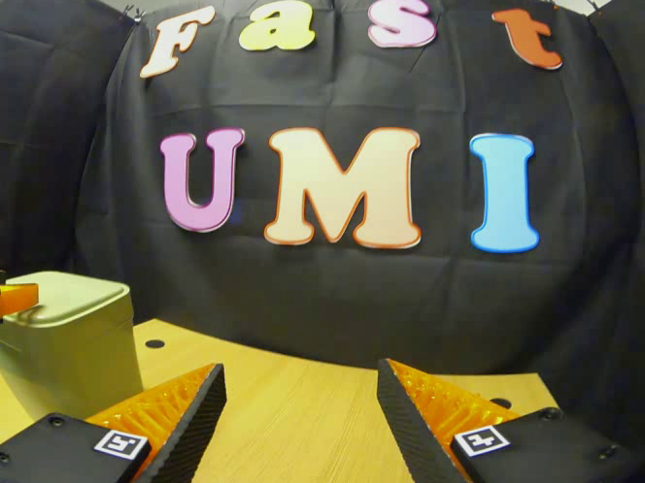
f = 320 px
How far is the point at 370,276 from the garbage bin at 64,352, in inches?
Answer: 24.5 in.
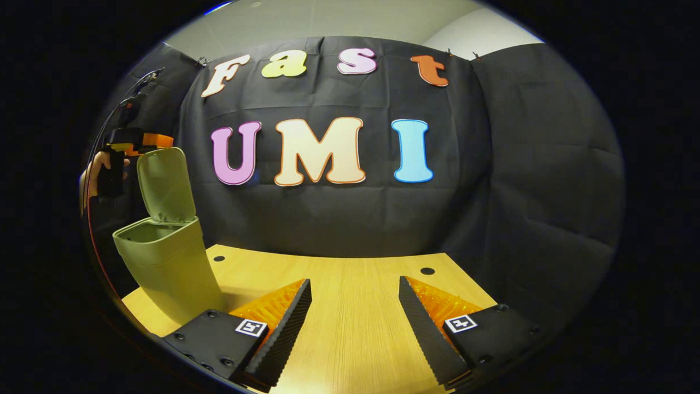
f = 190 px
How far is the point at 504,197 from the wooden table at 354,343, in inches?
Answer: 36.6 in.
